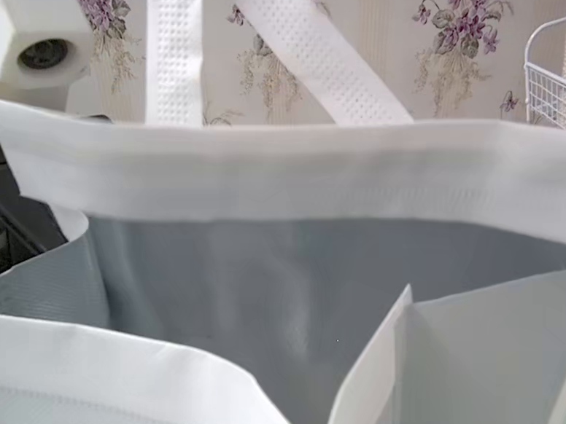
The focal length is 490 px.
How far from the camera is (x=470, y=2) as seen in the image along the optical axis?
0.640 metres

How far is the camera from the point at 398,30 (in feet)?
2.149

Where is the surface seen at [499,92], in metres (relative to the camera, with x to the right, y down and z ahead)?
(0.296, -0.147, 0.680)

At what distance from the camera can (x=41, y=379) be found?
0.431 ft

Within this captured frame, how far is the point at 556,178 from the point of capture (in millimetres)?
107

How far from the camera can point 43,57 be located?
0.216 metres

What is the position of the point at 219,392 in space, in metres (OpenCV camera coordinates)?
(-0.015, 0.040, 0.112)

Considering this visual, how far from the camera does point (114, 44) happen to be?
2.193 ft

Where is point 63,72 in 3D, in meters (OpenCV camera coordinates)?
(-0.092, -0.053, 0.225)

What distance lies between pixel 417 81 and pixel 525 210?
60.1 centimetres

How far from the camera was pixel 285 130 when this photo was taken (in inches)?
4.57

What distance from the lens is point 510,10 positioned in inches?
25.29

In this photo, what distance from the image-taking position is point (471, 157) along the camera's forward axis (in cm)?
11.0
